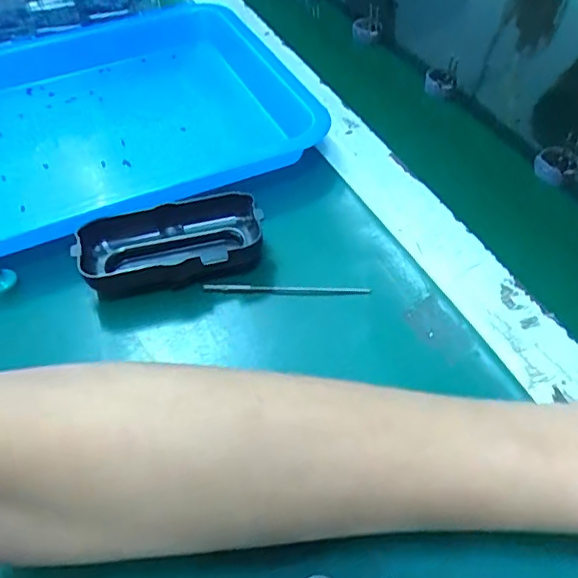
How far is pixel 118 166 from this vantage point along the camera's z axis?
1.437 ft

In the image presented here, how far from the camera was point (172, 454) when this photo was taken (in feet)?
0.598

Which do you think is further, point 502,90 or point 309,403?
point 502,90

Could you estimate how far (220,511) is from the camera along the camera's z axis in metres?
0.186

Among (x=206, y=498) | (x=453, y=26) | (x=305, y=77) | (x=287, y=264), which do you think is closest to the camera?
(x=206, y=498)

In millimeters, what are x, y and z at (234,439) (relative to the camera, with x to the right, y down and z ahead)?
(-18, 48, 184)

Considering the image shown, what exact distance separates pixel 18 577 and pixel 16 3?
517 millimetres

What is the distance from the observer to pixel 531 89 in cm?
122.9

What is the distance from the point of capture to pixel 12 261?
0.379 meters

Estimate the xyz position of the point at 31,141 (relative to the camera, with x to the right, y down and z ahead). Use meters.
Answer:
(-0.201, -0.115, 0.449)

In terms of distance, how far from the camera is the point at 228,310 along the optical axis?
0.347m

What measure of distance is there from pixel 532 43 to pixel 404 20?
26.5cm

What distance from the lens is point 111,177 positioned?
0.440m

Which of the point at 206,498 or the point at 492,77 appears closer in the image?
the point at 206,498

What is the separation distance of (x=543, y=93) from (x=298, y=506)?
4.111 ft

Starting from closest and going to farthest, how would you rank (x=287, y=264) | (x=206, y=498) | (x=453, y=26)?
(x=206, y=498), (x=287, y=264), (x=453, y=26)

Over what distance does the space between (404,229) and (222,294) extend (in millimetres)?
127

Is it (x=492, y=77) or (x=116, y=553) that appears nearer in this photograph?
(x=116, y=553)

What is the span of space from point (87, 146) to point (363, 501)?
36.2 centimetres

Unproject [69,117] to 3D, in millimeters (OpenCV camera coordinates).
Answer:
(-182, -142, 477)

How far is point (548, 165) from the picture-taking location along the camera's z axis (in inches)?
16.22

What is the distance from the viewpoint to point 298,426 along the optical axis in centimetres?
18.9

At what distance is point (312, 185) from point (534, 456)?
0.863 feet
